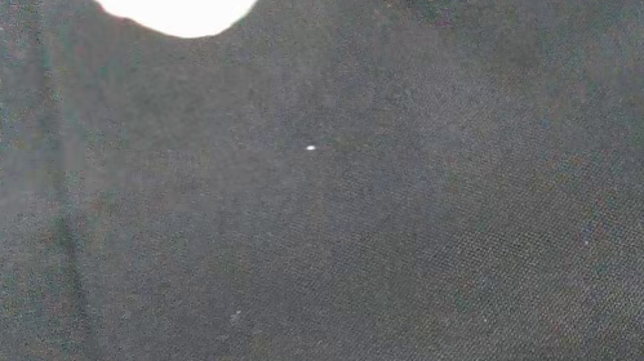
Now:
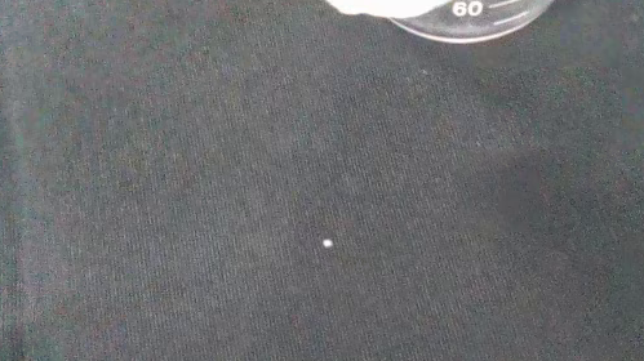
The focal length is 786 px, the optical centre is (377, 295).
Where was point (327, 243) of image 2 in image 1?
[310, 147]
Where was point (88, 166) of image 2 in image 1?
[114, 87]
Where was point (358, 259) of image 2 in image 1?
[335, 160]
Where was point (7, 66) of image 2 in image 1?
[42, 5]
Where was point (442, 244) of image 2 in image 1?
[403, 147]
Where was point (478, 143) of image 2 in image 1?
[432, 65]
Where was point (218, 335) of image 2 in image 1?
[225, 221]
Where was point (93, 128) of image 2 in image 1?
[116, 56]
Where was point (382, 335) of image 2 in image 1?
[356, 219]
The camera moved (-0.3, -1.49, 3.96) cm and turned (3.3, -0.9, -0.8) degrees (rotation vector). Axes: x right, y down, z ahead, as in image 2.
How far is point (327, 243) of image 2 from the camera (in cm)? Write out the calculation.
Match in image 1: (310, 147)
Lens distortion: small
With the camera's turn undone = (310, 147) rotated by (-3.3, 0.9, 0.8) degrees = (325, 193)
Disparity in y = 193 − 243 = -50 px
Pixels from centre = 193 − 295 = -102 px
Depth = (focal length × move down − pixels from centre × move ahead) ÷ disparity = (786 × (-1.49) − (-102) × 3.96) ÷ (-50) = (-1171.14 − (-403.92)) ÷ (-50) = -767.22 ÷ (-50) = 15.3 cm
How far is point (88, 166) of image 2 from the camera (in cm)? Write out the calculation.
Match in image 1: (114, 87)
Lens distortion: small
With the camera's turn undone = (114, 87) rotated by (-3.3, 0.9, 0.8) degrees = (134, 132)
Disparity in x = 134 − 88 = 46 px
Pixels from centre = 134 − 377 = -243 px
Depth = (focal length × move right − pixels from centre × move ahead) ÷ disparity = (786 × (-0.3) − (-243) × 3.96) ÷ 46 = (-235.8 − (-962.28)) ÷ 46 = 726.48 ÷ 46 = 15.8 cm
